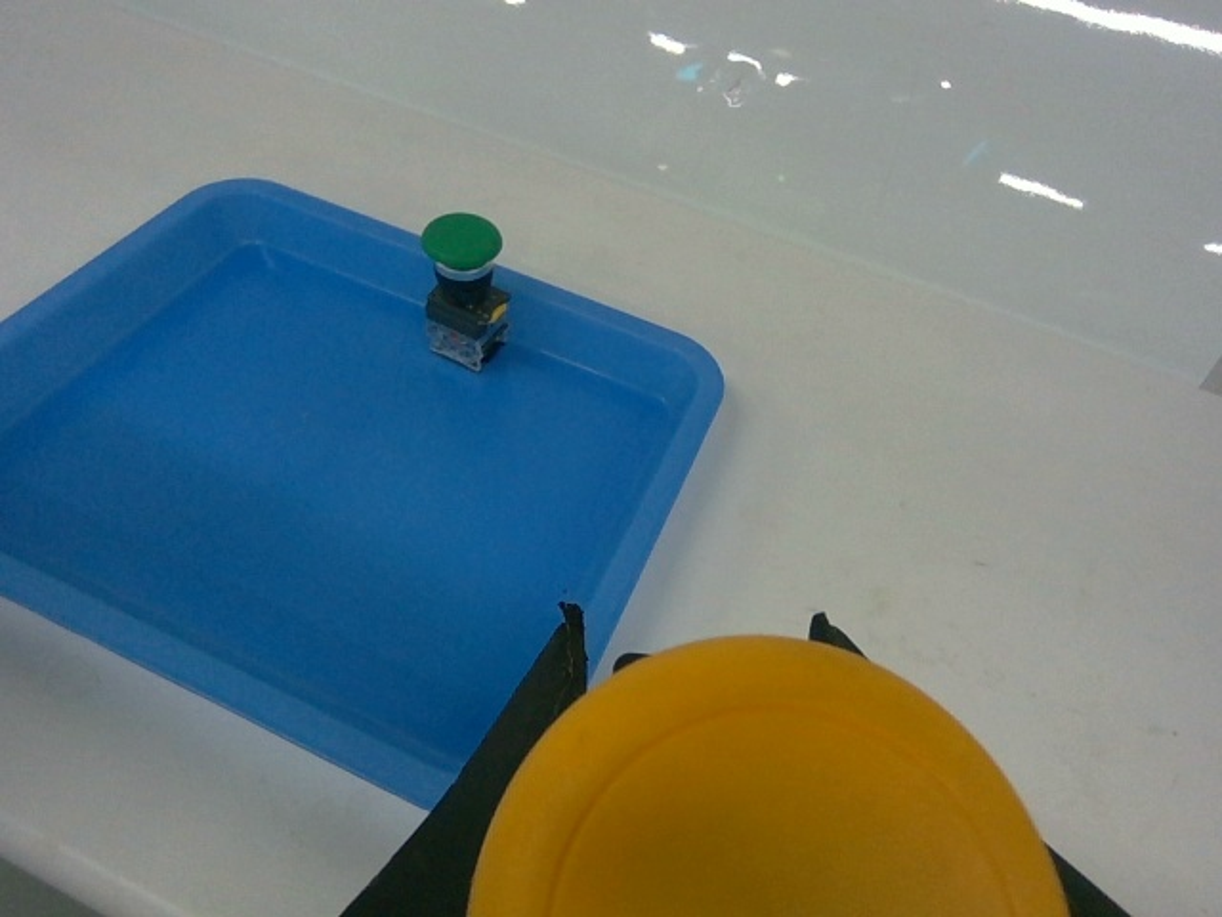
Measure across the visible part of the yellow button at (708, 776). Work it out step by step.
True size ≈ 4.6 cm
Endpoints: (514, 776), (1005, 776)
Apparent size = 1005 - 514 = 491 px
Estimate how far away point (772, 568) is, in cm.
36.6
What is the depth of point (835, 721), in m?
0.07
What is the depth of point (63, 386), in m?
0.38
